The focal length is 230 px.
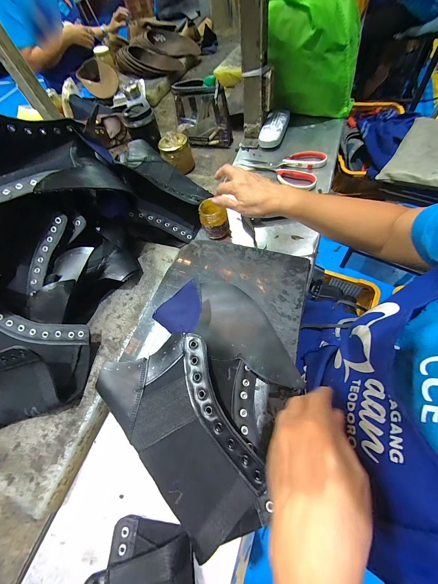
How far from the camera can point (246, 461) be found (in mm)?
243

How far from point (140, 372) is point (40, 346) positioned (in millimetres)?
207

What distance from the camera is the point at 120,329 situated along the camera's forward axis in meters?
0.408

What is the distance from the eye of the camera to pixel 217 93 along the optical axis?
0.584 m

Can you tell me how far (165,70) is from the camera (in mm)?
904

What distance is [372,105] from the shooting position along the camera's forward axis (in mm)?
1293

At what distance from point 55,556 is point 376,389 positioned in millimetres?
451

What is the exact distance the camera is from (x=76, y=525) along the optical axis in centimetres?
31.8

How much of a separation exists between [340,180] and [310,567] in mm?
1488

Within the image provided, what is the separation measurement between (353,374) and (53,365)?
43.1 cm

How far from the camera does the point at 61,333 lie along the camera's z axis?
0.376 meters

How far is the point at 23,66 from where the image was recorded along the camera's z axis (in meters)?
0.728

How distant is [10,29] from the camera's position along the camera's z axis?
3.442 feet

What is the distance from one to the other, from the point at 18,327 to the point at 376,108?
1892mm

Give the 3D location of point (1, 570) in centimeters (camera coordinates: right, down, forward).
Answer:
(-29.4, 37.5, 31.5)

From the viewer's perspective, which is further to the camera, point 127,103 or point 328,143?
point 127,103

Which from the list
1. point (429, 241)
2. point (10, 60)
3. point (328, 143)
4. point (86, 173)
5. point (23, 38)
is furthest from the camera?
point (23, 38)

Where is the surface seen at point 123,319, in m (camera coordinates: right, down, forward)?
(-0.174, 0.050, 0.416)

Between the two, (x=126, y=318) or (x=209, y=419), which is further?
(x=126, y=318)

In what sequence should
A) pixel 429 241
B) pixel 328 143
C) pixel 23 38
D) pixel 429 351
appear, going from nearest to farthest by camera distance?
pixel 429 351 → pixel 429 241 → pixel 328 143 → pixel 23 38

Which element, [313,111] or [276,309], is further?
[313,111]

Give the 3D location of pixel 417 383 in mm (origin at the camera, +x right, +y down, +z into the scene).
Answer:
(166, 76, 194)

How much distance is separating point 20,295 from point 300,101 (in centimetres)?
80.3
